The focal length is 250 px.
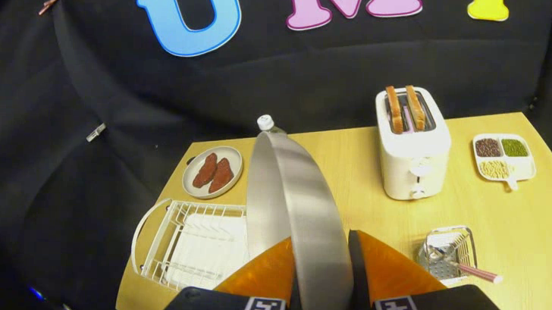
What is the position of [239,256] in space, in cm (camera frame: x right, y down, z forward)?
(-8.4, 23.7, 47.0)

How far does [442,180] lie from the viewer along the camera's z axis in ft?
1.28

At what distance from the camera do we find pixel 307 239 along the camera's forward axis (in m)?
0.10

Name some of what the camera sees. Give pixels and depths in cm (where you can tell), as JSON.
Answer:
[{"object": "tabletop", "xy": [525, 233], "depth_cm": 26.2}, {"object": "steel plate", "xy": [297, 217], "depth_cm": 10.6}, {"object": "spoon", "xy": [475, 272]}, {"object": "wire basket", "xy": [448, 254]}, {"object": "white dish rack", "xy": [188, 244], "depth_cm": 53.6}, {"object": "toaster", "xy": [413, 145], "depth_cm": 35.8}]

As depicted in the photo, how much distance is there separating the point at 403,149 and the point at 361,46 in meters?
0.36

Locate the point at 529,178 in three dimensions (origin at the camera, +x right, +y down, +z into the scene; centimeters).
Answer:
(53.0, 7.7, 32.1)

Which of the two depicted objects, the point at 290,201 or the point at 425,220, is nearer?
the point at 290,201

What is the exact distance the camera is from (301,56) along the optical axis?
60.1cm

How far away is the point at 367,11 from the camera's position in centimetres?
47.1

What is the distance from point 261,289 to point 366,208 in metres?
0.43

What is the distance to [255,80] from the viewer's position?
2.254ft

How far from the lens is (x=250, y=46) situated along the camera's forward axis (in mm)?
604

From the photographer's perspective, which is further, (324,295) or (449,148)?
(449,148)

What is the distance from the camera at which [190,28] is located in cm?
58.9

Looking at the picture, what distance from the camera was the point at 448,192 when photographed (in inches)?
16.44

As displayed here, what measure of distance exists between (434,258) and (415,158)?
0.20 metres

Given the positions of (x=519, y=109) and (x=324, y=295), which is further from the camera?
(x=519, y=109)

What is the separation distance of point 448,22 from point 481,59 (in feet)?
0.61
